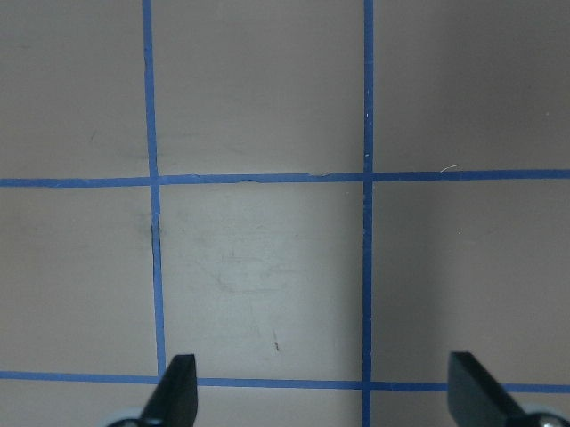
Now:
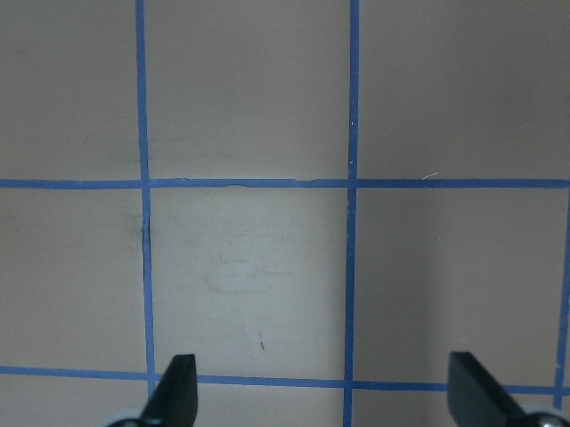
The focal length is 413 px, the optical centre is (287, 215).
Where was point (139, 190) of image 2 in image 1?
[148, 188]
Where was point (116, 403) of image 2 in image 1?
[126, 408]
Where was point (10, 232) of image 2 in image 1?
[15, 233]
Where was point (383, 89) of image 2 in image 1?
[399, 79]
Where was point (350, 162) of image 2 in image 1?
[366, 155]
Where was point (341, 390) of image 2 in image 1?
[359, 391]
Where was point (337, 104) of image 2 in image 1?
[352, 95]
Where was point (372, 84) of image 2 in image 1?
[388, 74]
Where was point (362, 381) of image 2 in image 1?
[382, 381]
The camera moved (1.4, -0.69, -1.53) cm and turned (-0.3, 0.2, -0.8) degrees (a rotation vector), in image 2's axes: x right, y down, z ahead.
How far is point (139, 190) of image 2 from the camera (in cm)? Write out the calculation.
Same point in image 1: (148, 188)
Lens distortion: small
Corrected for the turn = (148, 188) rotated by (0.3, -0.2, 0.8) degrees = (147, 184)
Parallax in x = 147 - 139 = 8 px, too small to triangulate
Depth by eye: about 48.5 cm
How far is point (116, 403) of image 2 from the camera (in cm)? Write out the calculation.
Same point in image 1: (126, 408)
Lens distortion: small
Corrected for the turn = (126, 408) rotated by (0.3, -0.2, 0.8) degrees = (122, 403)
Parallax in x = 122 - 116 = 6 px, too small to triangulate
Depth by eye: about 51.3 cm
